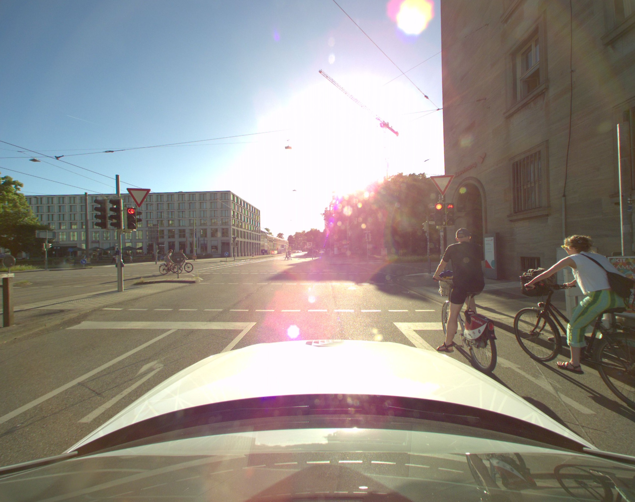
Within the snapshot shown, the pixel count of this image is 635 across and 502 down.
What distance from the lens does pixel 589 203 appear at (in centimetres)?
663

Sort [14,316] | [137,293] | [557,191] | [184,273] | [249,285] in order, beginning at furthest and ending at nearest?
[184,273] > [249,285] > [137,293] > [557,191] > [14,316]

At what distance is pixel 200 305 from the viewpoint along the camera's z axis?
22.5 feet

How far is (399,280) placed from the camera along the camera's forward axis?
1217 cm

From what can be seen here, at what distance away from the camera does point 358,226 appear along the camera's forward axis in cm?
4399

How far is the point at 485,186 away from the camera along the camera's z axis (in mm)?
10833

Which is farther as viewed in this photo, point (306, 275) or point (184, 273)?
point (184, 273)

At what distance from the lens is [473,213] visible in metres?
13.6

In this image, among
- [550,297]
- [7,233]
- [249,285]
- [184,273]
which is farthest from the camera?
[7,233]

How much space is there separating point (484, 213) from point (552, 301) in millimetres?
9366

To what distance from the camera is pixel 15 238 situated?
37834 mm

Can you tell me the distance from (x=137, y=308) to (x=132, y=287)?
199 inches

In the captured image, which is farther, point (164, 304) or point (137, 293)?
point (137, 293)

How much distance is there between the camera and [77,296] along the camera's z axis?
27.9 ft

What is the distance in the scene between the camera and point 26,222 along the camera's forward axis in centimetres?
3804

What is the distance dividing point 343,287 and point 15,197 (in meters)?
55.5

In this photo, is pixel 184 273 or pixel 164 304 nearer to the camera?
pixel 164 304

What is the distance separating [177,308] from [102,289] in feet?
22.0

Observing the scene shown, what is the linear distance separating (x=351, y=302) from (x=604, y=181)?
294 inches

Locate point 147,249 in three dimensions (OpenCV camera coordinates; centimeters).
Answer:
(-5833, -4, 7936)

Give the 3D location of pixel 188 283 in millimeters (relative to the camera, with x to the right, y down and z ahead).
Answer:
(-6355, 1601, 11283)

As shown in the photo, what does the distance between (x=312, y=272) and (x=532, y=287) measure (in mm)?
14405

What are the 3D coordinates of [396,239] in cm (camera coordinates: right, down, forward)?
(1381, -193, 4413)
